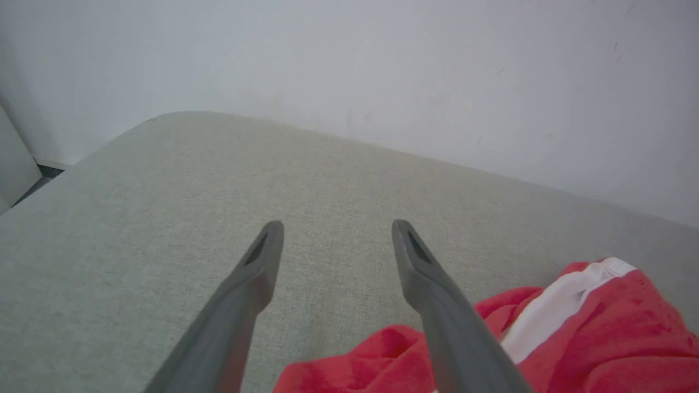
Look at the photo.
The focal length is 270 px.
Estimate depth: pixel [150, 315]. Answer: 16.2 cm.
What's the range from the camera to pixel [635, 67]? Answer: 42.4 cm.
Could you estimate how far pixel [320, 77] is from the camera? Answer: 49.5 cm.
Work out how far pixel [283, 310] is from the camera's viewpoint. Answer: 17.3 cm.
